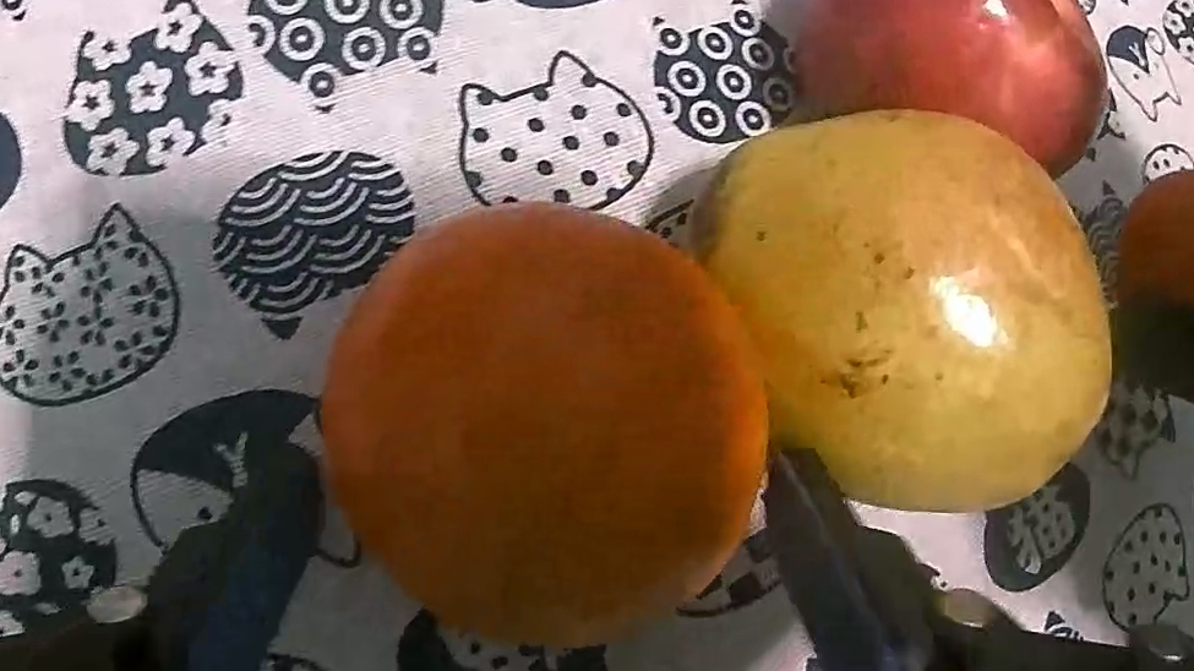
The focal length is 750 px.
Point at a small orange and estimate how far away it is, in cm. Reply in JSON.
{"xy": [544, 399], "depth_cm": 8.7}
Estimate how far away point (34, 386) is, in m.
0.118
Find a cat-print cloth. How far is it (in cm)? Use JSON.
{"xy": [0, 294], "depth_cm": 12.2}
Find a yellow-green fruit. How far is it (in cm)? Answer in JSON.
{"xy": [911, 277], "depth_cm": 9.8}
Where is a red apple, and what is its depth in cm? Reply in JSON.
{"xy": [932, 6], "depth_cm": 12.1}
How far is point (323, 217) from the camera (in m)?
0.143
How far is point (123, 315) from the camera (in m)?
0.127
